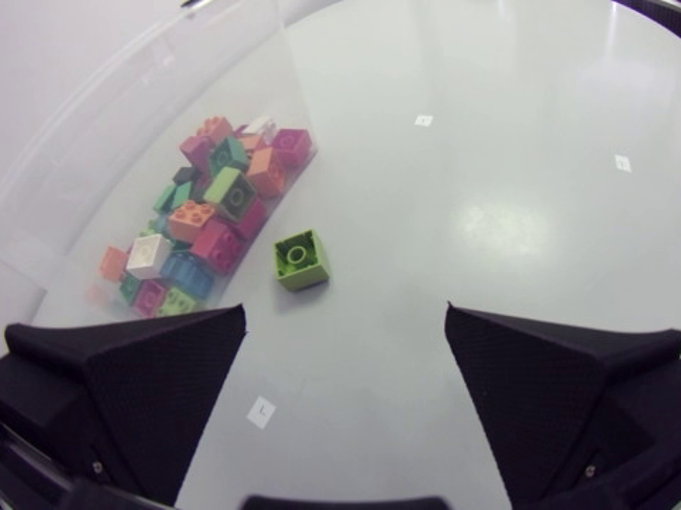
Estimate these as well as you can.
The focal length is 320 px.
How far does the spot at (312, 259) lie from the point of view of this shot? 22.2 centimeters
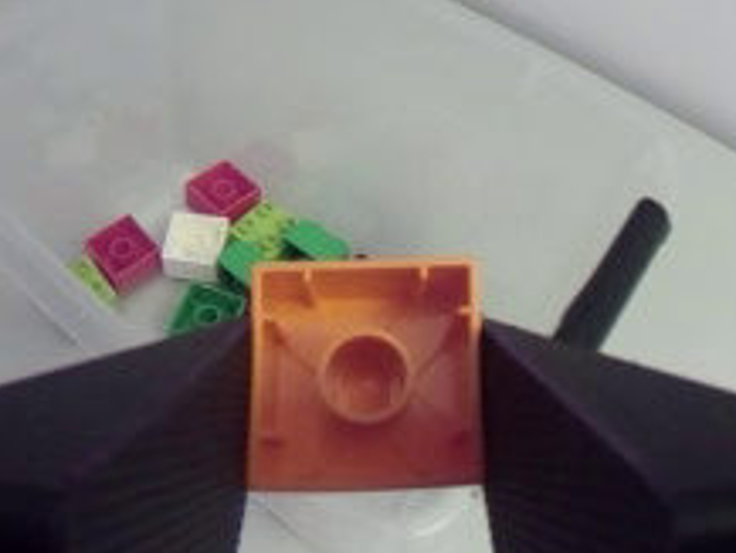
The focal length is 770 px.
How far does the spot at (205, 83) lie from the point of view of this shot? 40.9 centimeters
